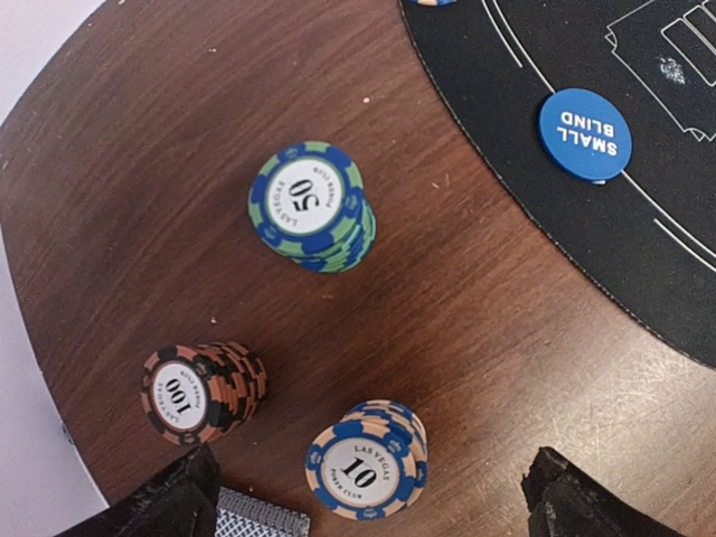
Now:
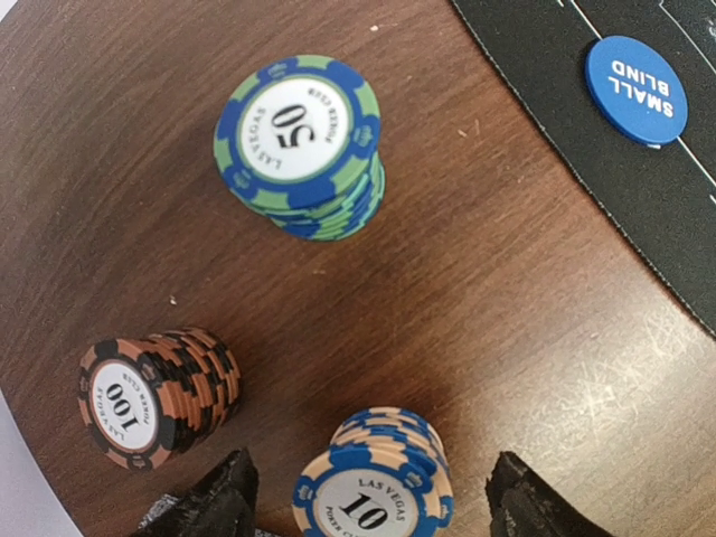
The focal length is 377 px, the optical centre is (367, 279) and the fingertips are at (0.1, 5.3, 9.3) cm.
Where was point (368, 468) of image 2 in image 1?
[361, 437]
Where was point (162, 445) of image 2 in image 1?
[209, 424]
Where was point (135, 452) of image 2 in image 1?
[187, 431]
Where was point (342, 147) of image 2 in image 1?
[338, 210]
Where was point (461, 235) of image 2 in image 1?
[435, 266]
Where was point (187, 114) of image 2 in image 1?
[220, 172]
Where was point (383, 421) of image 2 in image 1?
[375, 407]
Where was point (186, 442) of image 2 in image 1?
[227, 422]
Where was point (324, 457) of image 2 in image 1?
[330, 429]
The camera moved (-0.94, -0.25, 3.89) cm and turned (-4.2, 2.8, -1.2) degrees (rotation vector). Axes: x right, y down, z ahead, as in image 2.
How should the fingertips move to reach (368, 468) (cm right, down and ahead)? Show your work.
Same point in image 1: (361, 437)
Lens distortion: noticeable, but triangulation still works here
Corrected for the turn = (361, 437) rotated by (4.2, -2.8, 1.2) degrees = (340, 405)
Shift in y = 405 - 468 = -63 px
Pixels from centre = 405 - 279 = 126 px
Depth = (focal length * move down - pixels from centre * move ahead) / shift = (377 * (-0.25) - 126 * 3.89) / (-63) = (-94.25 - 490.14) / (-63) = -584.39 / (-63) = 9.3 cm
Right of the camera: about 0.0 cm
Down from the camera: about 5.1 cm
From the fingertips = (right, down, depth) - fingertips = (0.0, 5.1, 9.3) - (0.1, 5.3, 9.3) = (-0.1, -0.2, 0.0) cm
If I closed now, would that point be between the fingertips? yes
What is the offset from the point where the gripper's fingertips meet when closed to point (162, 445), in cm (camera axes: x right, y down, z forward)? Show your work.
Same point in image 1: (209, 424)
Lens distortion: too large to triangulate
Estimated depth: about 8.6 cm
Right of the camera: about -5.6 cm
Down from the camera: about 4.5 cm
From the fingertips = (right, down, depth) - fingertips = (-5.6, 4.5, 8.6) - (0.1, 5.3, 9.3) = (-5.7, -0.8, -0.7) cm
If I closed now, would that point be between the fingertips? no
